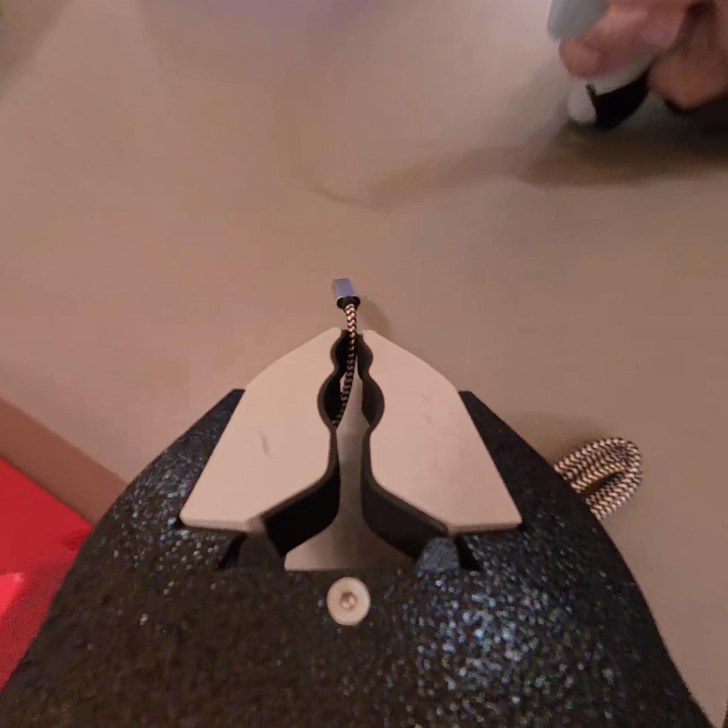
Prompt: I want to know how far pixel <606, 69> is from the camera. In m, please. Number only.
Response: 0.155

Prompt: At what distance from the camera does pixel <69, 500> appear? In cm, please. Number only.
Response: 17.1

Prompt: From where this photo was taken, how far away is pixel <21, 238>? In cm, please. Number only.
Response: 21.0

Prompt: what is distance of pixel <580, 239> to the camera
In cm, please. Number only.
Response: 18.1

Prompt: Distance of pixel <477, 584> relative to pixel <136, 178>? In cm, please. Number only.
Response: 27.2

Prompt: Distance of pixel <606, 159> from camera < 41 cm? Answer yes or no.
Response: Yes

